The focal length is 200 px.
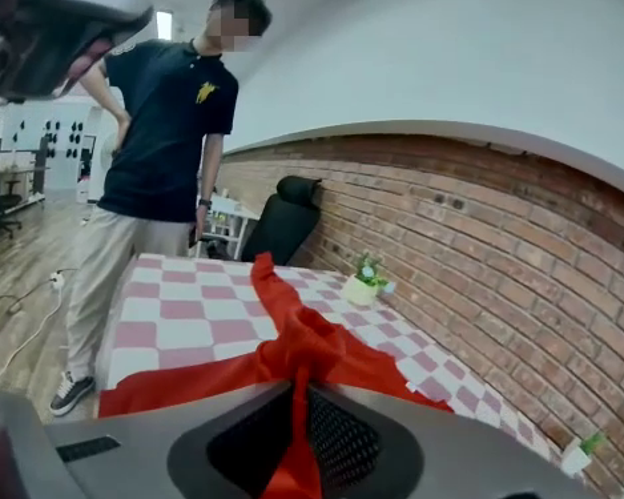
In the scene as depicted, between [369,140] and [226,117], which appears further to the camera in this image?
[369,140]

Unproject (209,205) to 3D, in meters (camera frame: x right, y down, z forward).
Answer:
(-0.422, -0.193, 0.783)

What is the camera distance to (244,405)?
66mm

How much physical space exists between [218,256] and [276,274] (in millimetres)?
540

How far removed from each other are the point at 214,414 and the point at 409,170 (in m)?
0.913

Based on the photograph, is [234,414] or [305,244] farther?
[305,244]

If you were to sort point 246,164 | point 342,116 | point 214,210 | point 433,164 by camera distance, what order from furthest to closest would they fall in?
point 246,164 → point 214,210 → point 342,116 → point 433,164

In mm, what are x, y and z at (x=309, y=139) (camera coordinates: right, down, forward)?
(-14, -772, 1342)

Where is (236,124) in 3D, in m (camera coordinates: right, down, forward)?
(-1.094, -1.894, 2.708)

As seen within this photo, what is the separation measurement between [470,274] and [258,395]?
0.698m

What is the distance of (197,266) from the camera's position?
51.9 centimetres

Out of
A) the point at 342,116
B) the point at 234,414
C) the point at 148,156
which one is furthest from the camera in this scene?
the point at 342,116

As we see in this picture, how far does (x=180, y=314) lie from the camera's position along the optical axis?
1.047ft

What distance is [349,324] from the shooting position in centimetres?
50.7

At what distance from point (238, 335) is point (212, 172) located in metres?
0.709

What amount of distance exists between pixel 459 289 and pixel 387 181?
0.520 m

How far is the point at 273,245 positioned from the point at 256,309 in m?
0.744

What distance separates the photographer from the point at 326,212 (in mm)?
1116

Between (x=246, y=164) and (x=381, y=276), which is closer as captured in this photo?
(x=381, y=276)

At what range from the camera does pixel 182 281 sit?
0.425 metres

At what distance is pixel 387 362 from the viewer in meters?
0.365

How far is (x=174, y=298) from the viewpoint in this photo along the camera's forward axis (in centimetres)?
35.5

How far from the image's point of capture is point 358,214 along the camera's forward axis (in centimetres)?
93.7
